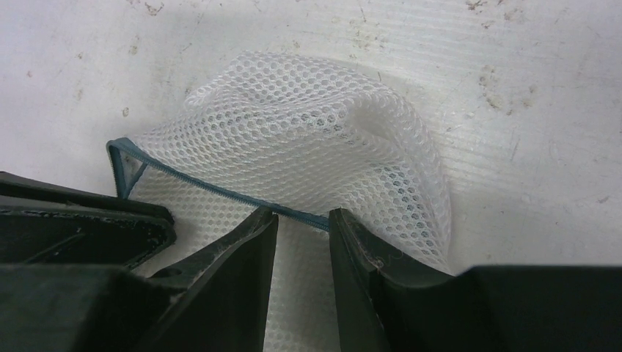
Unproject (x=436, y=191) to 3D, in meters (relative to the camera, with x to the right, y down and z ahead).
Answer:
(0.055, 0.007, 0.136)

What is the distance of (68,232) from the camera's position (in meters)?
0.128

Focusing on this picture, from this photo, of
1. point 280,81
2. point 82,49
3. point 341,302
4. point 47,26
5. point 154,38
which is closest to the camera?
point 341,302

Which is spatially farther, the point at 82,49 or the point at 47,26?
the point at 47,26

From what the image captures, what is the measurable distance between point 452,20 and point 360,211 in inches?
3.97

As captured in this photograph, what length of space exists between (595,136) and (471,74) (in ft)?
0.177

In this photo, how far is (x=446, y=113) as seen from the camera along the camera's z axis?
147 millimetres

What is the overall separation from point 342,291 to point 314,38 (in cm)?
13.3

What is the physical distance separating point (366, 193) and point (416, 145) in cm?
3.1

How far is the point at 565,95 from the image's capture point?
0.426 feet

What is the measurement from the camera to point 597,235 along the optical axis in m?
0.123

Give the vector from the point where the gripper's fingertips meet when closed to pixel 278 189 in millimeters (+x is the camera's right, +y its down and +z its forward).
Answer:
(-10, -12, -10)

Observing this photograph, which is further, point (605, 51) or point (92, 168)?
point (92, 168)

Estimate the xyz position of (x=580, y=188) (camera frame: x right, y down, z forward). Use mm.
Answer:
(109, 5, 126)

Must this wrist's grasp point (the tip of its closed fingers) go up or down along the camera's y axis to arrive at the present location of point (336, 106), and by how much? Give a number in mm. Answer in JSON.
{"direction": "up", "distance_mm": 44}

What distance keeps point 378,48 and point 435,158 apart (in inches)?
2.52

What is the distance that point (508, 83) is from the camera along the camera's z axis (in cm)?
13.8

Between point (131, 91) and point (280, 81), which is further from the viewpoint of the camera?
point (131, 91)

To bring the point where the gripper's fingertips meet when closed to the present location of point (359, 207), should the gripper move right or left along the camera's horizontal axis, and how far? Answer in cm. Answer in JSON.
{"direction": "right", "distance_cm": 2.4}

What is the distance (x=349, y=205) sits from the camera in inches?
5.33

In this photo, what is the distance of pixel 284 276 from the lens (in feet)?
0.481

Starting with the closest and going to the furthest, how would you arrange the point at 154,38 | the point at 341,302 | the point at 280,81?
the point at 341,302 → the point at 280,81 → the point at 154,38

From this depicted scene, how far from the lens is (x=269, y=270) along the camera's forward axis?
0.133m

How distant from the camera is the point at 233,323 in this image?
7.2 cm

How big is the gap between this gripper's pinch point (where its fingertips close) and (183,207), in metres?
0.063

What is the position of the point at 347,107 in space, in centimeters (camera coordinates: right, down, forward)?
(1.5, -2.6, 12.1)

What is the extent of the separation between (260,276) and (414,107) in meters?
0.105
